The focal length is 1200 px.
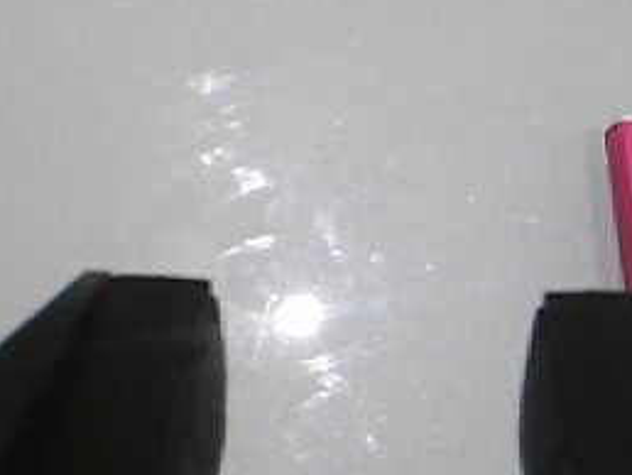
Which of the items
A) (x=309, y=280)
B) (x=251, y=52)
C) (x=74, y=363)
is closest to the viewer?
(x=74, y=363)

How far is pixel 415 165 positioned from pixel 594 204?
7.0 centimetres

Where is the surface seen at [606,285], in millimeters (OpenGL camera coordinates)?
(104, -17, -431)

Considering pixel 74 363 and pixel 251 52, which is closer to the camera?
pixel 74 363

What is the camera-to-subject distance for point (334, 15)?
511 mm

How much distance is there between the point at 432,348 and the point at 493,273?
3.9 centimetres

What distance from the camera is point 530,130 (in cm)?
47.3

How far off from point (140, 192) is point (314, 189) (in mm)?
66

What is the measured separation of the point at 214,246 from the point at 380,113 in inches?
3.48

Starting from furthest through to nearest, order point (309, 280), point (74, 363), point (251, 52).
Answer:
point (251, 52) > point (309, 280) > point (74, 363)

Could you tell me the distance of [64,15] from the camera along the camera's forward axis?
0.52 metres

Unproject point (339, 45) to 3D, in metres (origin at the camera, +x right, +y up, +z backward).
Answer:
(0.010, 0.081, -0.502)

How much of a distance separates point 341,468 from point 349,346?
0.04 metres

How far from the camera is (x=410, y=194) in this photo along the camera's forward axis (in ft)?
1.50

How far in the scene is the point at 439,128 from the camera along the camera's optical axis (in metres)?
0.47

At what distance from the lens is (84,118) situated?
1.586 feet

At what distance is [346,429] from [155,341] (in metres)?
0.30

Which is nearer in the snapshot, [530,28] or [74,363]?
[74,363]

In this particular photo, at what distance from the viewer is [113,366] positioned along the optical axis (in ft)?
0.34

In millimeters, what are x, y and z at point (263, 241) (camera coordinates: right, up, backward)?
(-19, -1, -448)

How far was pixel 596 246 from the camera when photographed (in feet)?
1.45

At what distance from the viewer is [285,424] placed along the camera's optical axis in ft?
1.34

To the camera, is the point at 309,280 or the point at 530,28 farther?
the point at 530,28
